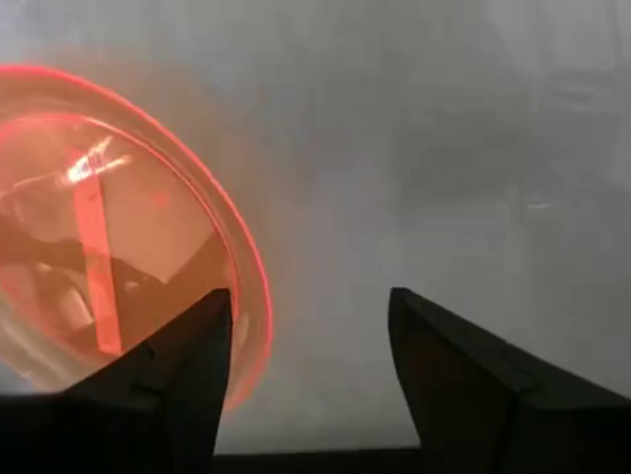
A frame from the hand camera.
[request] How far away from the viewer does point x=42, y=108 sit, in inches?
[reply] 6.1in.
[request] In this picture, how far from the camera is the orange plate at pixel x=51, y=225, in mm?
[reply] 183mm.
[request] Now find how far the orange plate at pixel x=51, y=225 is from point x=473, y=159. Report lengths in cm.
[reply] 17.5cm.
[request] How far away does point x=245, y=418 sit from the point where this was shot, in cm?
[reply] 22.3cm.
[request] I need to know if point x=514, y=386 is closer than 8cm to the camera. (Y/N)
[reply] Y.
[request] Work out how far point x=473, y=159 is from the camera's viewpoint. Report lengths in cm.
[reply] 13.2cm.
